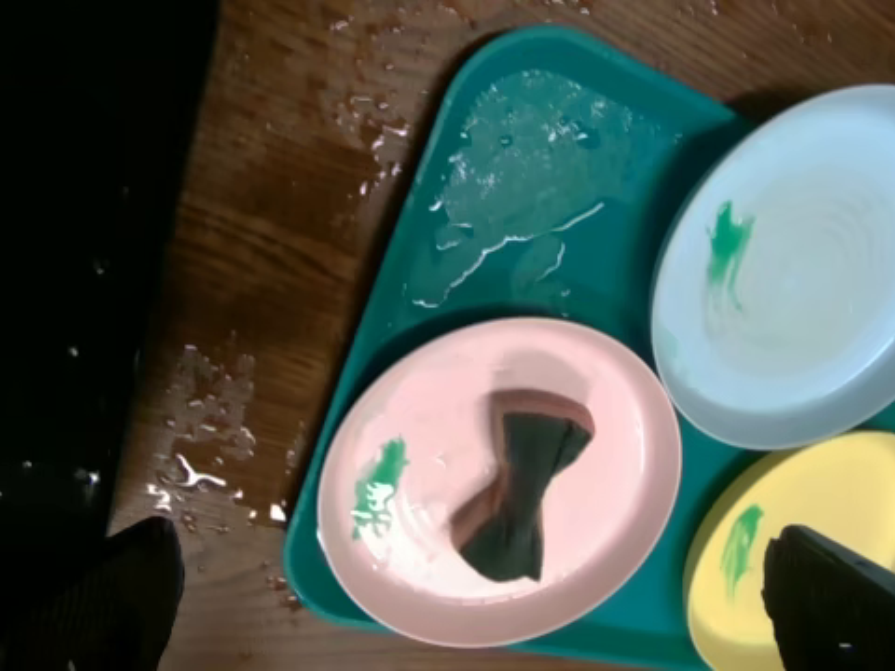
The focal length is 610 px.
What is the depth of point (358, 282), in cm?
27.4
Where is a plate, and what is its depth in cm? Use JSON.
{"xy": [409, 466], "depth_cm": 30.4}
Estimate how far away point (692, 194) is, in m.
0.273
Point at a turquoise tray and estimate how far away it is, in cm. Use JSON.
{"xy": [575, 142], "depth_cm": 27.5}
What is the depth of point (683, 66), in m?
0.278
